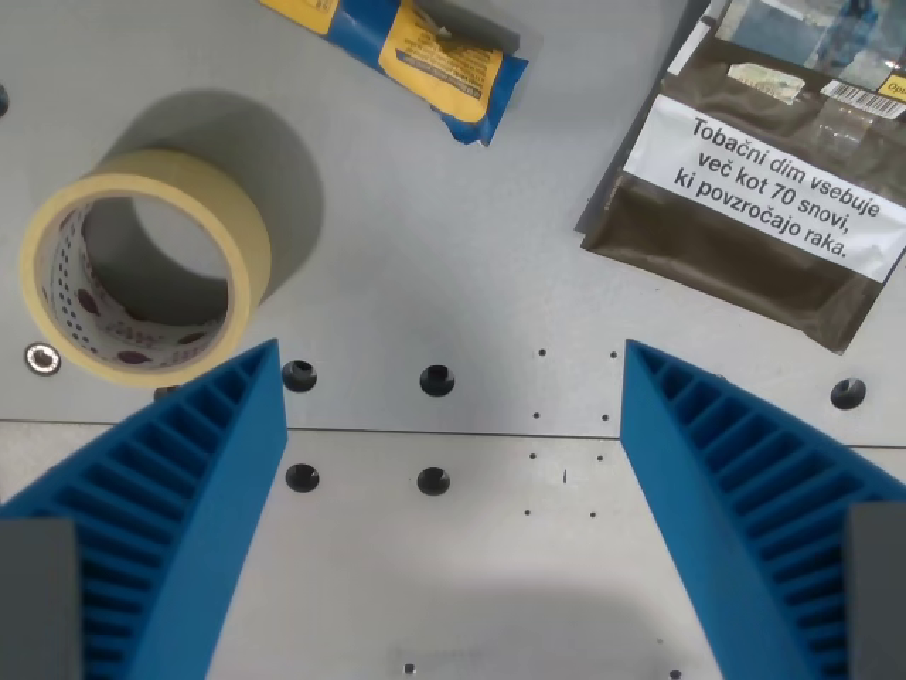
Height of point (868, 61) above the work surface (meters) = 0.026
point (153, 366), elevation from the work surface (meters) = 0.046
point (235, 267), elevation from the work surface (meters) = 0.048
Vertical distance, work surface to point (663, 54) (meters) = 0.000
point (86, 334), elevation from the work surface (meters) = 0.040
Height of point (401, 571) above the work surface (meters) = 0.000
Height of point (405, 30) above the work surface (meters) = 0.032
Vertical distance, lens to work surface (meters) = 0.392
